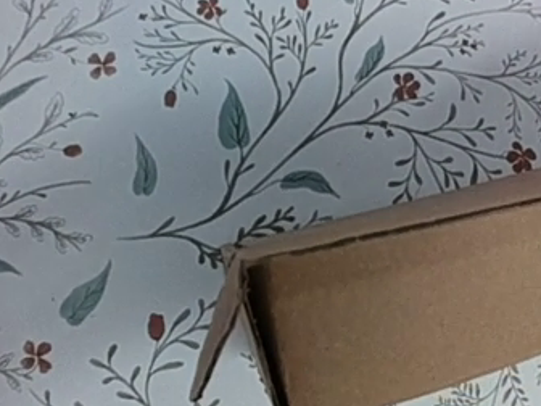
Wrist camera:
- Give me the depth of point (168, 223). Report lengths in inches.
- Approximately 9.2 inches.
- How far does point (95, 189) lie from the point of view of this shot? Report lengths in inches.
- Approximately 9.1 inches.
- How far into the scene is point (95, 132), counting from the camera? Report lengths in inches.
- Approximately 9.2 inches.
